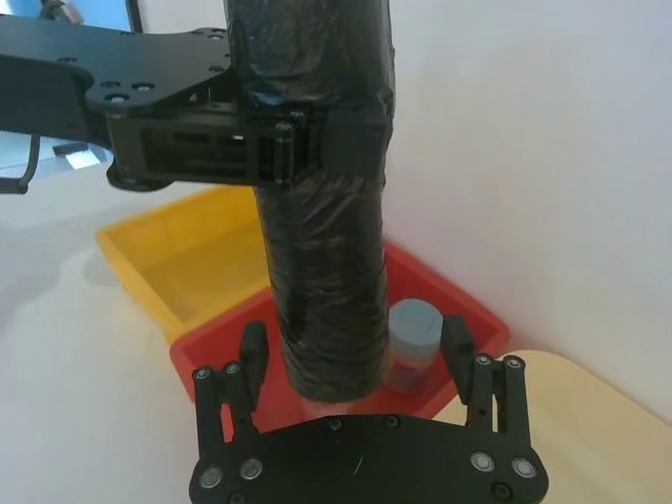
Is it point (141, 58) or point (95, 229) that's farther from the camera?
point (95, 229)
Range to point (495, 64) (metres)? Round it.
0.30 metres
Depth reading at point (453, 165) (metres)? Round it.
0.36 metres
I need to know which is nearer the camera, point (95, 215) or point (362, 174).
point (362, 174)
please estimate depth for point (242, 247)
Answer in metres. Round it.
0.52 metres
